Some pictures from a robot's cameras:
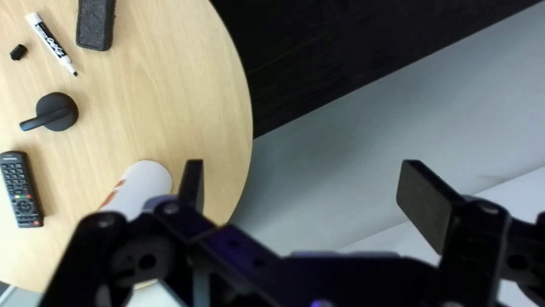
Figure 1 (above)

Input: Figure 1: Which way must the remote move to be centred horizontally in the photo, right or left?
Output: Right.
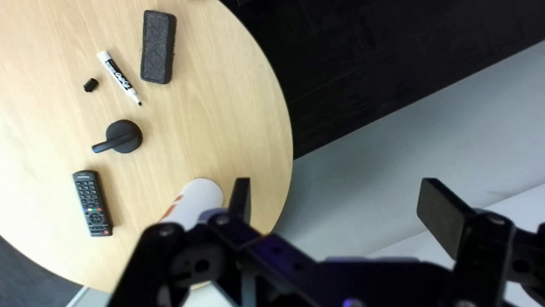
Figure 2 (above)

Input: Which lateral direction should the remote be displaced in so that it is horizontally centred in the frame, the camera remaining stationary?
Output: Right.
